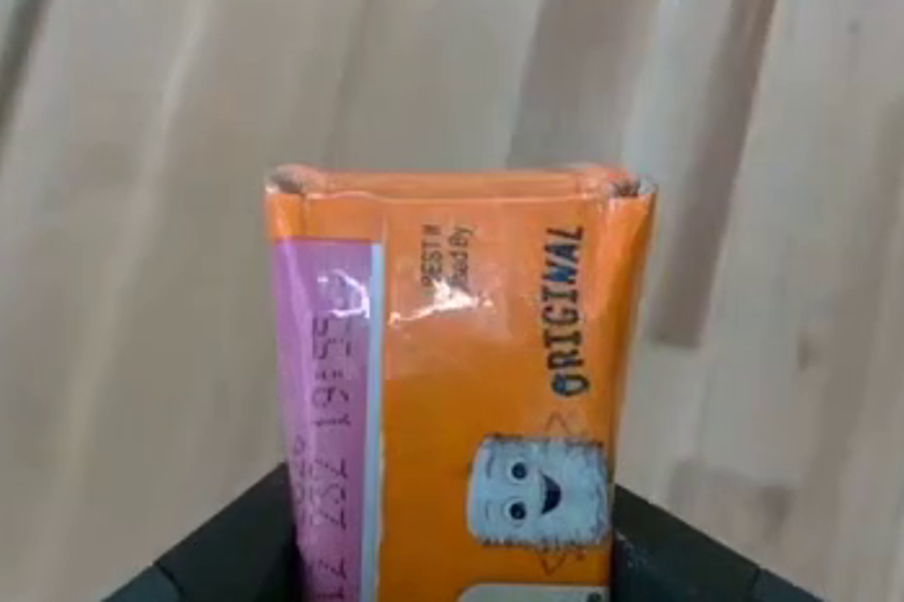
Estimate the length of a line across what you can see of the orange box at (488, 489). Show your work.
True span: about 3.0 cm
Edges: (293, 489), (608, 489)
Span in the image = 608 - 293 = 315 px
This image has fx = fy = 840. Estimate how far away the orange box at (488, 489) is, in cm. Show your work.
Distance = focal length * true span / span in the image = 840 * 3.0 / 315 = 8.0 cm
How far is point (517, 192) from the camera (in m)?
0.080
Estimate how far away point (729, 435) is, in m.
0.308
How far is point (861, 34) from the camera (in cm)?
32.1
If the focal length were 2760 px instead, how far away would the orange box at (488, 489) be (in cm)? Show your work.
Distance = focal length * true span / span in the image = 2760 * 3.0 / 315 = 26.3 cm
